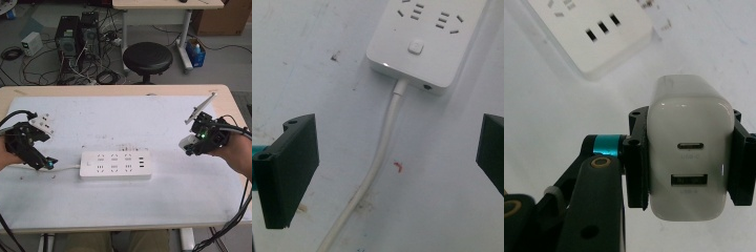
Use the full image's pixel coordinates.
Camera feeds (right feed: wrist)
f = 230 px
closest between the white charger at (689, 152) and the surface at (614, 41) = white charger at (689, 152)
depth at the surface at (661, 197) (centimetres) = 9
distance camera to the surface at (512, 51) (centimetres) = 25
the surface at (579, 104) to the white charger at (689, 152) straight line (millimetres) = 182
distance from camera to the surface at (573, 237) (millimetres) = 49
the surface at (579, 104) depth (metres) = 0.25
